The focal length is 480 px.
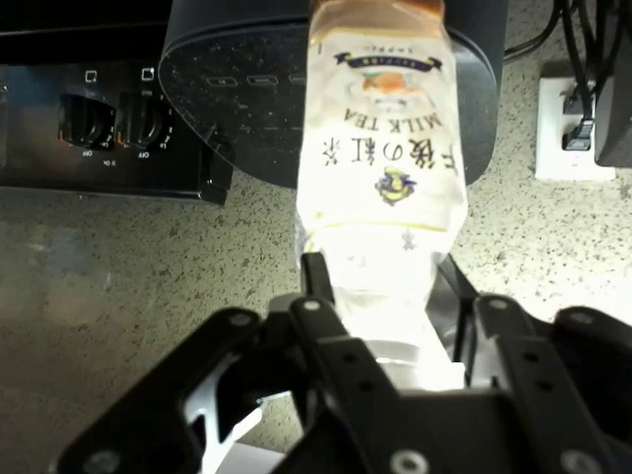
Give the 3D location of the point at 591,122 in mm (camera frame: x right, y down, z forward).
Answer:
(260, -109, 471)

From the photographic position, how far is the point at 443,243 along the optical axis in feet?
0.535

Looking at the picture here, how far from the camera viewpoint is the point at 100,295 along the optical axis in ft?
1.983

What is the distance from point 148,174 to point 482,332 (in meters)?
0.436

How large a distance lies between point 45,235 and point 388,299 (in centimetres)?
63.3

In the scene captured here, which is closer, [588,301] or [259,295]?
[588,301]

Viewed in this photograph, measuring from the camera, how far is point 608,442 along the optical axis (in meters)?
0.078

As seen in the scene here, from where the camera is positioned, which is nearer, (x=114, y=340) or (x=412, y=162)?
(x=412, y=162)

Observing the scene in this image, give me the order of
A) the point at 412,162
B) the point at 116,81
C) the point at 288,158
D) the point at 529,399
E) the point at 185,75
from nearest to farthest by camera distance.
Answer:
1. the point at 529,399
2. the point at 412,162
3. the point at 185,75
4. the point at 288,158
5. the point at 116,81

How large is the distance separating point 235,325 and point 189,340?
11mm

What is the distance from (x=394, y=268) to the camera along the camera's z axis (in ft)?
0.518

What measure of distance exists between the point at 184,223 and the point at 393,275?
480 millimetres

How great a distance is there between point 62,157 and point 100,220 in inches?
4.98

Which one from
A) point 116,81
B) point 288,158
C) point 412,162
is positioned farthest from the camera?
point 116,81

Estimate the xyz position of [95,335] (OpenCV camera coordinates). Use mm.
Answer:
(-278, 124, 594)

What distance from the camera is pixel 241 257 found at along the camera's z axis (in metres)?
0.567

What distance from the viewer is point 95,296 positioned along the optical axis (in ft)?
1.990

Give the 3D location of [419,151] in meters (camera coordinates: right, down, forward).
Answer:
(0.035, -0.030, 0.168)

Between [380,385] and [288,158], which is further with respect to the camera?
[288,158]

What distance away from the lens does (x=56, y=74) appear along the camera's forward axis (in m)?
0.528

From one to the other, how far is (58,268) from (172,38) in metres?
0.430

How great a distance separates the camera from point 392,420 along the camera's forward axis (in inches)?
3.08

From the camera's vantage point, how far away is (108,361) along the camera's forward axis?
58.1cm
